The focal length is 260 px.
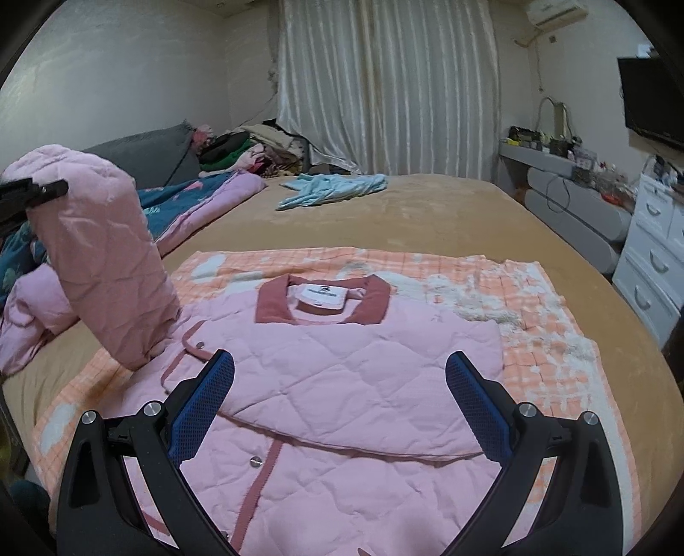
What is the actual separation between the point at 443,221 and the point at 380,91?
6.707 ft

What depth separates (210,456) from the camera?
0.217 m

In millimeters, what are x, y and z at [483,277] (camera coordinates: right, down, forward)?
(302, -6, 494)

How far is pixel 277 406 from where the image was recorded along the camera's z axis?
0.259m

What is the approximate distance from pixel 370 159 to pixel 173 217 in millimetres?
2104

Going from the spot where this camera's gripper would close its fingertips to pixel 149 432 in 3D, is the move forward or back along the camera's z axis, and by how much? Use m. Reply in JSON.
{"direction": "back", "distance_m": 0.078}

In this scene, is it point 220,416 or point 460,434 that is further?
point 220,416

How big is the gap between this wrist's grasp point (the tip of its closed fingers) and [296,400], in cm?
17.2

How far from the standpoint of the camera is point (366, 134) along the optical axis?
229.0 centimetres

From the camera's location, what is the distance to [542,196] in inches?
56.34

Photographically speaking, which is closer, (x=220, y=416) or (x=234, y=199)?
(x=220, y=416)

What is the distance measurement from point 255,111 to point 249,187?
69.57 inches

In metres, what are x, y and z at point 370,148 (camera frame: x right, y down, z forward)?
(0.301, -1.309, 2.363)

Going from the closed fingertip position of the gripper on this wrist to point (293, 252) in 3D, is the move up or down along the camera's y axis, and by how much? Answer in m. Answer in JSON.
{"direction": "up", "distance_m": 0.109}

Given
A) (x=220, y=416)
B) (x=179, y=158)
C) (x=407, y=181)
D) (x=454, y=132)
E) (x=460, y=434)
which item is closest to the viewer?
(x=460, y=434)

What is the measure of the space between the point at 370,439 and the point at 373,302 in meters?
0.236

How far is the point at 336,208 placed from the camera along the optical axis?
0.976 metres

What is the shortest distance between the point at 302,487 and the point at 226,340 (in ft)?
0.766

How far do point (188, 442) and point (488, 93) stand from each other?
2966 millimetres

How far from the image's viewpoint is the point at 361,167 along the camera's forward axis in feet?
8.111

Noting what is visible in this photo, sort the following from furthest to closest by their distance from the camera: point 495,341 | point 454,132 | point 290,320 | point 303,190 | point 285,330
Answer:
point 454,132 → point 303,190 → point 290,320 → point 285,330 → point 495,341

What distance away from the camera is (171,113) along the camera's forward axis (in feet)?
5.165

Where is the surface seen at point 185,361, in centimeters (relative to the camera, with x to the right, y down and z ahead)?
(-22.6, 11.8, 32.4)

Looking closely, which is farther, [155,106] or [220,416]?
[155,106]

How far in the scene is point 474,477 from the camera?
177 mm

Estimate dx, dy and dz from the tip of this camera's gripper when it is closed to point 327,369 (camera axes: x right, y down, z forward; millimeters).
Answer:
(-16, 69, 170)

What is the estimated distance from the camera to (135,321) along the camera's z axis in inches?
12.30
